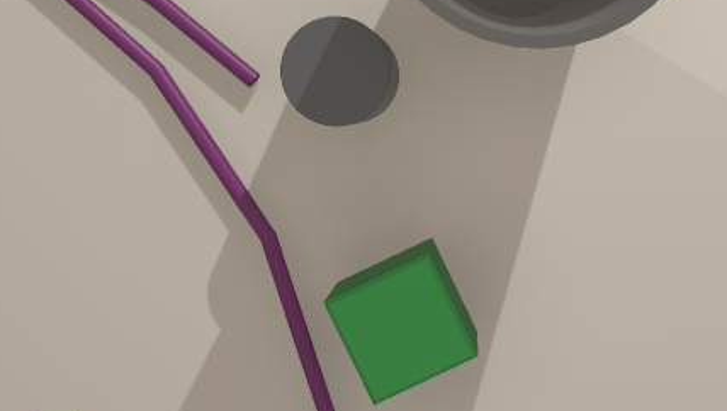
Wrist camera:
> Tell me the distance from the viewpoint to the cylinder located at <338, 72>. No need to be exact.
10 inches
> Tell me the distance from the viewpoint to the block located at <403, 321>. No need to be exact.
10 inches
> Tell me the distance from the viewpoint to the spot at <532, 286>. No need to be exact.
12 inches
> Tell me the distance from the viewpoint to the spot at <167, 199>. No need to be exact.
12 inches
> Tell me the distance from the viewpoint to the spot at <94, 84>. No need to be exact.
12 inches
> Tell me the distance from the viewpoint to the spot at <352, 289>. No need to be exact.
11 inches
